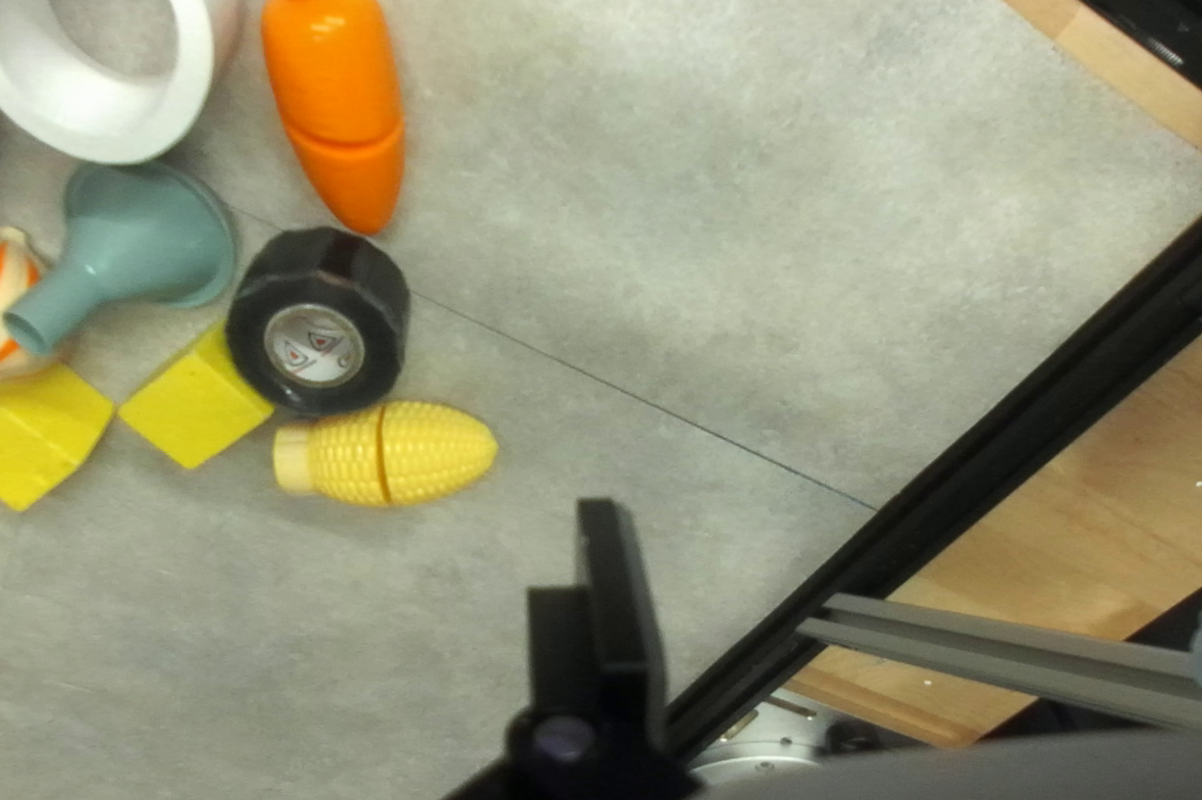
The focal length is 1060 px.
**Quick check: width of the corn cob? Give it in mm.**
About 35 mm, judging by the image.

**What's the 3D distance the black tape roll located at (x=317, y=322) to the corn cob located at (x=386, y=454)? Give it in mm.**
Roughly 54 mm in a straight line.

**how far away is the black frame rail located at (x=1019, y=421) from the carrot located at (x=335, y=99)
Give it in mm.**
Just about 250 mm.

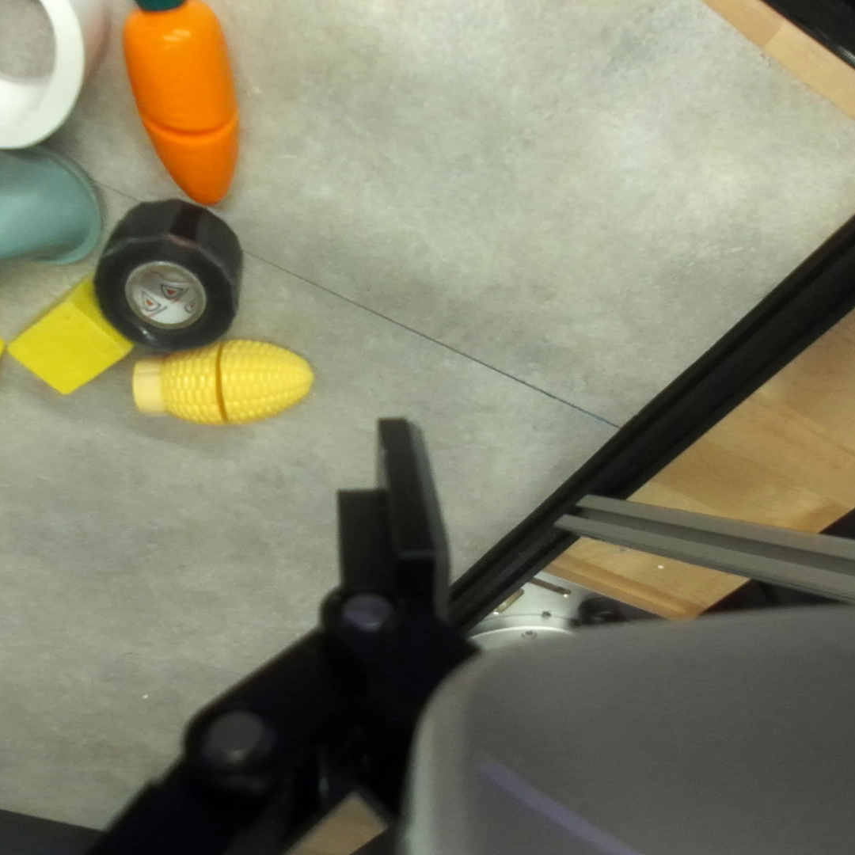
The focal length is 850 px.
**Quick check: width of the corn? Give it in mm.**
About 35 mm, judging by the image.

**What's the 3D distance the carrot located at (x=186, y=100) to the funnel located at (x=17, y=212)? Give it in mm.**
Roughly 85 mm in a straight line.

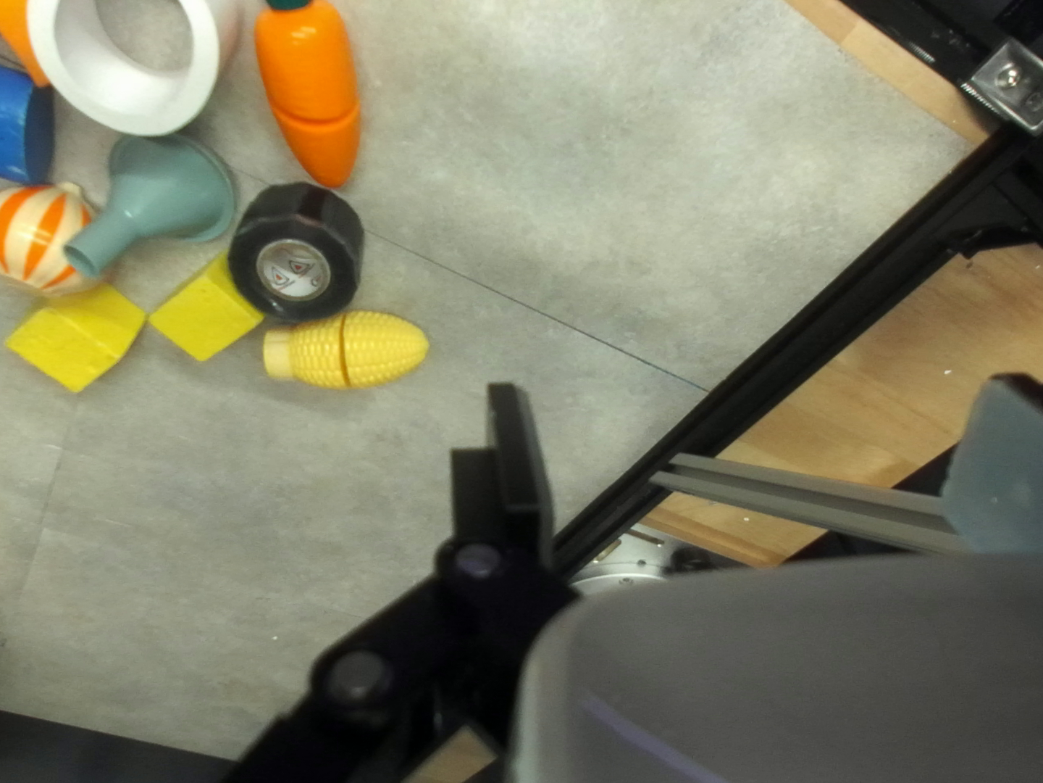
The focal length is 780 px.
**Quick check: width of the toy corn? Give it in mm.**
About 36 mm, judging by the image.

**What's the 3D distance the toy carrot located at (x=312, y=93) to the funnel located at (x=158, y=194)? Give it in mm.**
Roughly 85 mm in a straight line.

